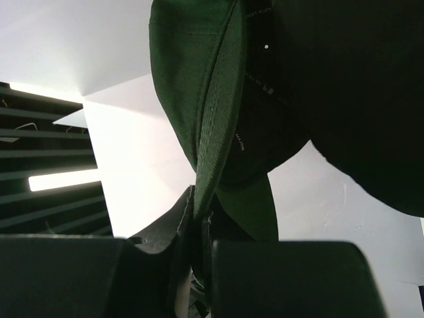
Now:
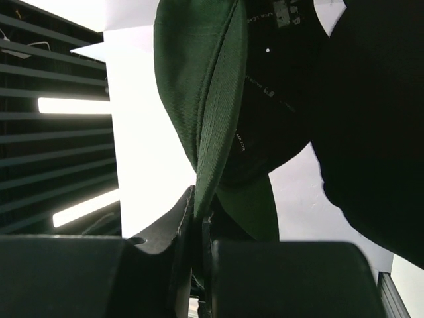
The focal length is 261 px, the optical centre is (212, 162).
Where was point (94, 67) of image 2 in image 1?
[83, 139]
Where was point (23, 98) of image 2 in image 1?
[14, 180]
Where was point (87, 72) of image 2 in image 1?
[76, 144]
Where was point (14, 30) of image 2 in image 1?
[1, 117]
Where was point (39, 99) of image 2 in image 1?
[30, 178]
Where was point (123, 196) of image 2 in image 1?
hidden
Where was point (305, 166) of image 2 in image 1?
[305, 186]
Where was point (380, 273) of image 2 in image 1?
[422, 289]
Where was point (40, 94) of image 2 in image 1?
[30, 173]
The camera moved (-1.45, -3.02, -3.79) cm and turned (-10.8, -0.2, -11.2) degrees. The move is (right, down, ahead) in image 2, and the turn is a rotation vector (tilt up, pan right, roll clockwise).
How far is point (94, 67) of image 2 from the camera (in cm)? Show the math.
In image 1: (83, 139)
Lens distortion: small
With the camera's turn undone = (83, 139) rotated by (10.8, 0.2, 11.2) degrees = (91, 62)
Disparity in y = 62 - 67 = -5 px, too small to triangulate
Depth by eye ≈ 231.0 cm
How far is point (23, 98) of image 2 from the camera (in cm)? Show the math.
In image 1: (14, 180)
Lens distortion: small
With the camera's turn undone = (14, 180) rotated by (10.8, 0.2, 11.2) degrees = (17, 91)
Disparity in y = 91 - 98 = -7 px, too small to triangulate
Depth by eye ≈ 173.9 cm
